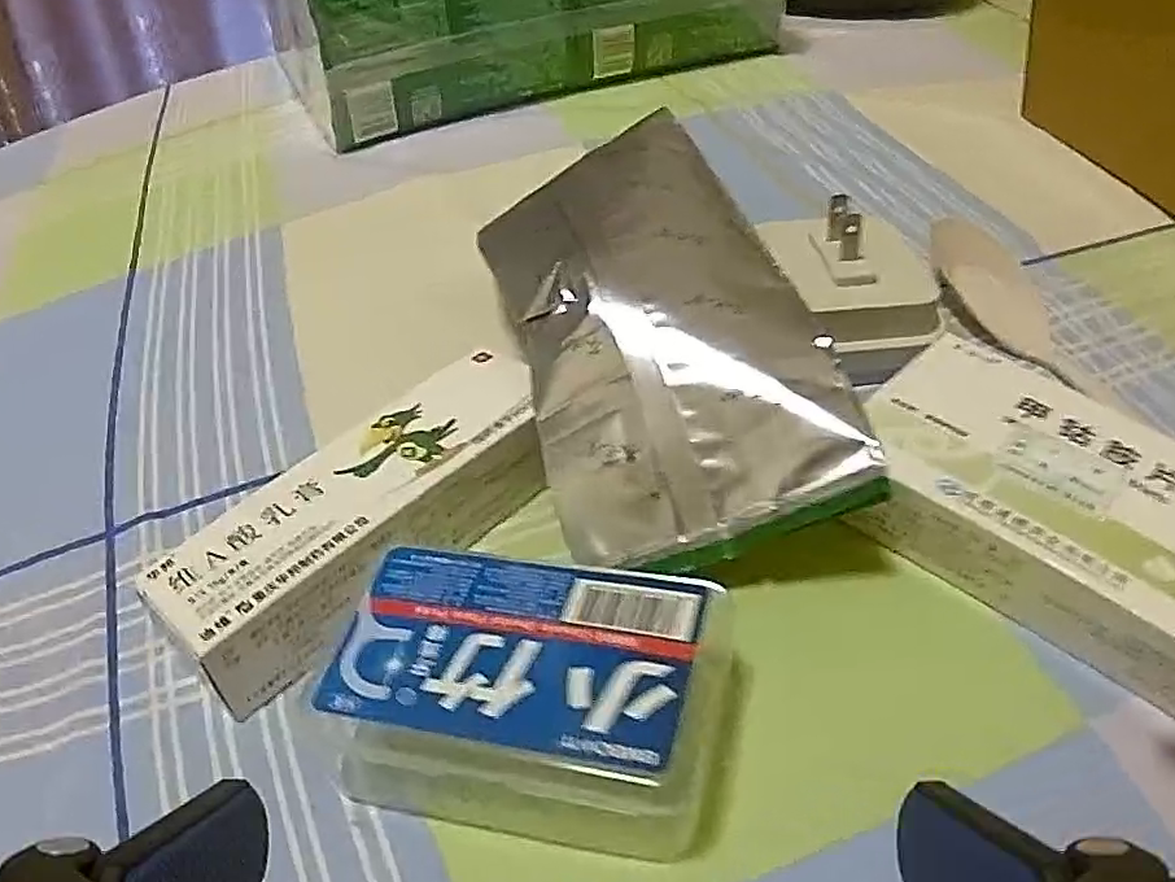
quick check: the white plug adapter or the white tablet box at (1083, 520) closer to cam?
the white tablet box
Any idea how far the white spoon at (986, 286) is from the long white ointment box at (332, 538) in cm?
23.8 centimetres
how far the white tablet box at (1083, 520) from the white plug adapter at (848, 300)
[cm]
10.8 centimetres
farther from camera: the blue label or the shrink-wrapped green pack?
the shrink-wrapped green pack
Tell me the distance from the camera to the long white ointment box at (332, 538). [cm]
23.5 centimetres
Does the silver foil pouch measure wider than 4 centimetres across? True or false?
true
